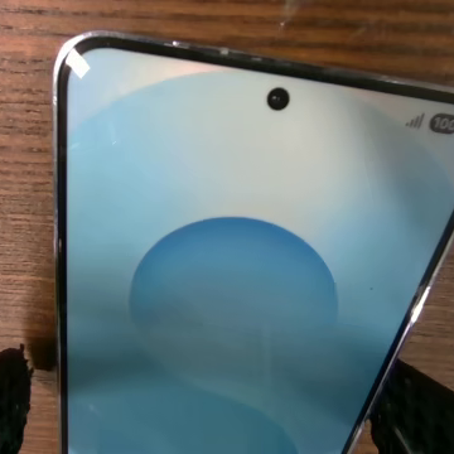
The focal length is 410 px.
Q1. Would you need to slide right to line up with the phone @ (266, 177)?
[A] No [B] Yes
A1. B

